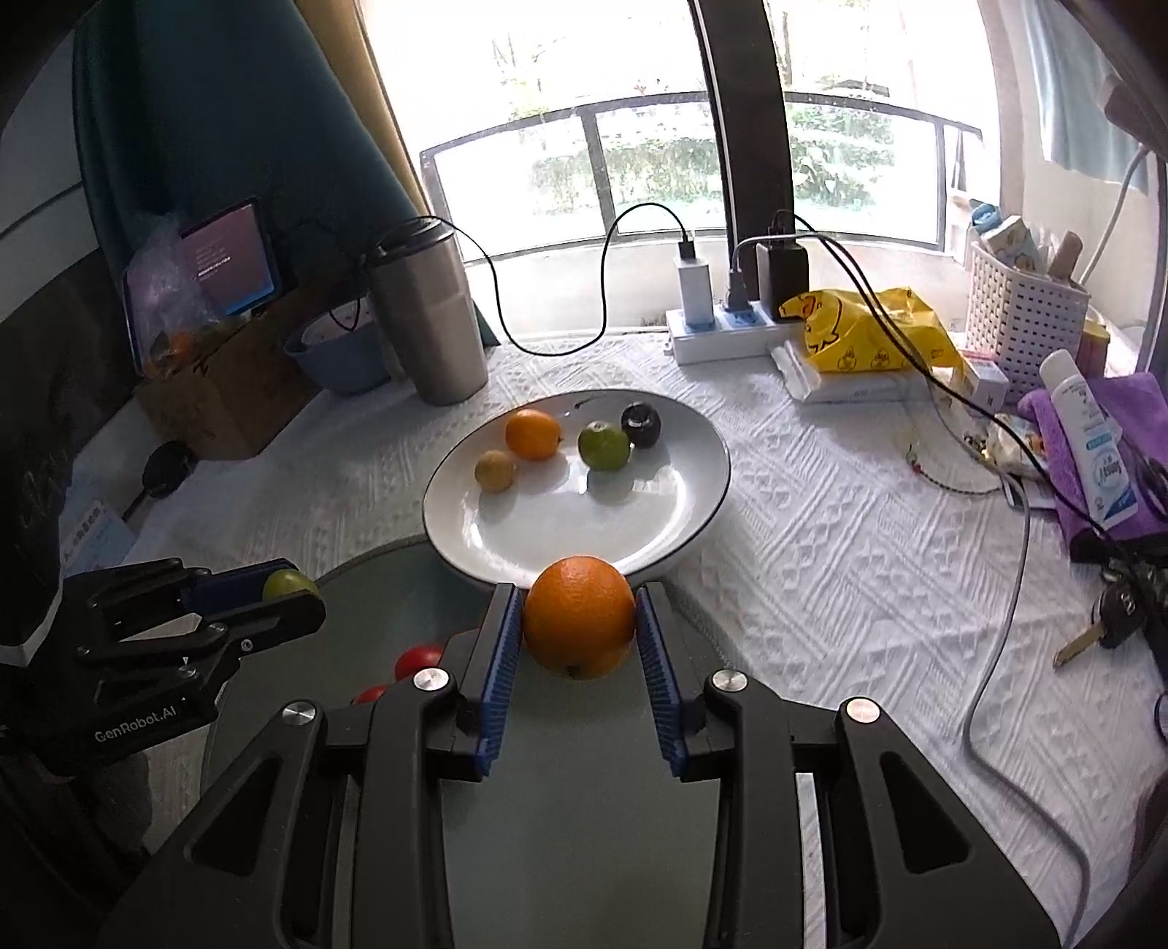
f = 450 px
(1) Dragging the cardboard box at <228, 403> to the left in the image: toward the centre or away from the centre?
(A) toward the centre
(B) away from the centre
Solution: (B) away from the centre
(2) Which side of the frame should the arm head for if it wants to avoid the cardboard box at <228, 403>: right or left?
(A) left
(B) right
Solution: (B) right
